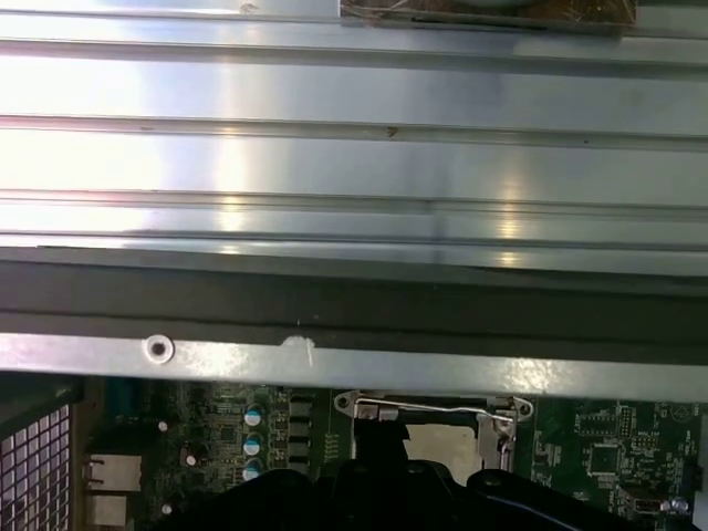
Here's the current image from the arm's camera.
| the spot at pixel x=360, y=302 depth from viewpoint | 7.2 cm |
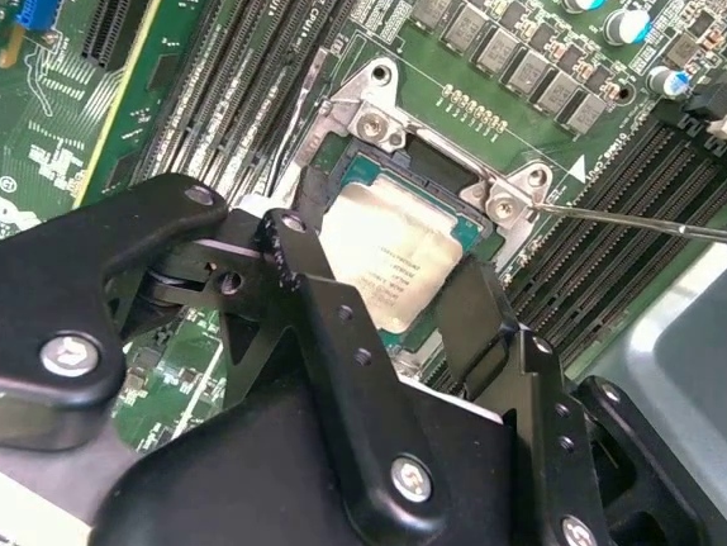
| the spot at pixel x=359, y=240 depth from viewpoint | 15.5 cm |
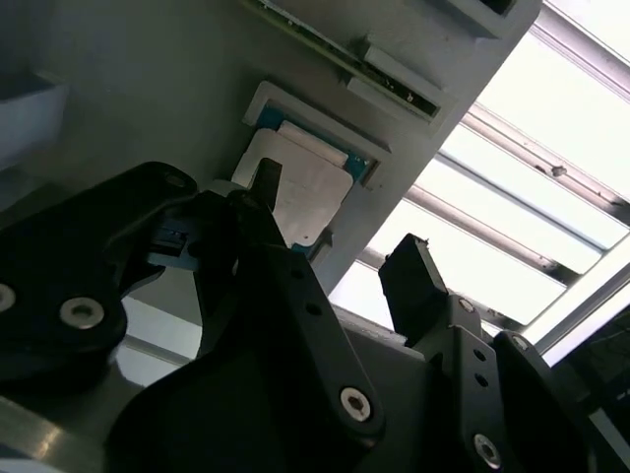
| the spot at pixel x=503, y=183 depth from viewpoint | 17.7 cm |
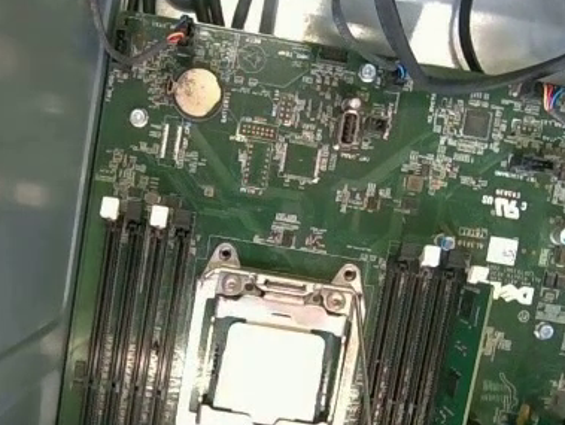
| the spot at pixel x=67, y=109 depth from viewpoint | 22.1 cm |
